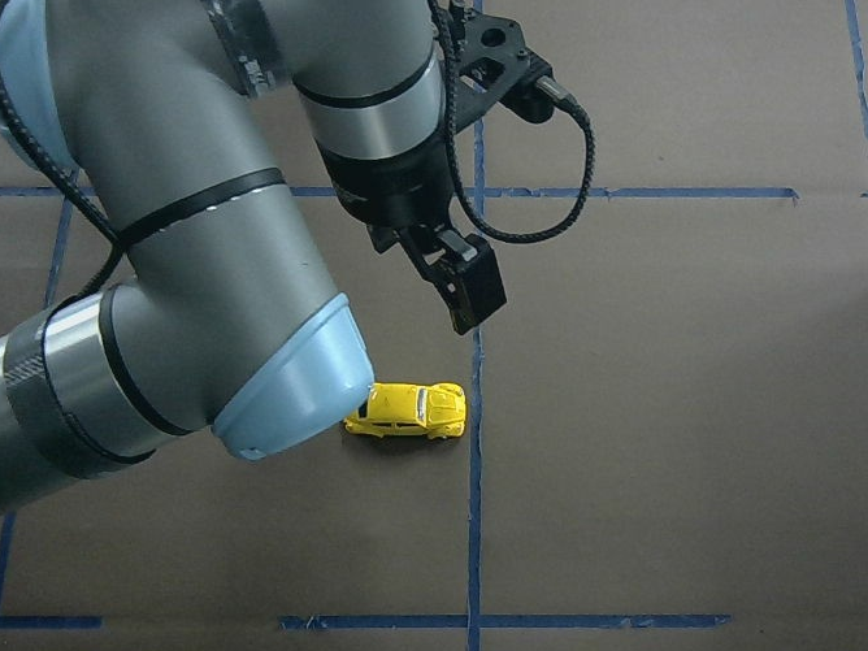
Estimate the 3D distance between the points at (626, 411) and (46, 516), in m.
0.516
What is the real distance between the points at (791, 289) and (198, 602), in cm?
60.1
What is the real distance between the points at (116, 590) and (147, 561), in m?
0.033
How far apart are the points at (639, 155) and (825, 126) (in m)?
0.196
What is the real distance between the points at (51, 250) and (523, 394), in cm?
47.1
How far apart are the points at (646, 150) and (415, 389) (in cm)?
34.3
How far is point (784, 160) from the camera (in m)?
0.912
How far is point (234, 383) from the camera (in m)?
0.378
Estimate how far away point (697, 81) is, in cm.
94.3
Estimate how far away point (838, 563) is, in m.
0.777
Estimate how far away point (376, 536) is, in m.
0.782
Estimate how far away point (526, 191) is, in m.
0.898
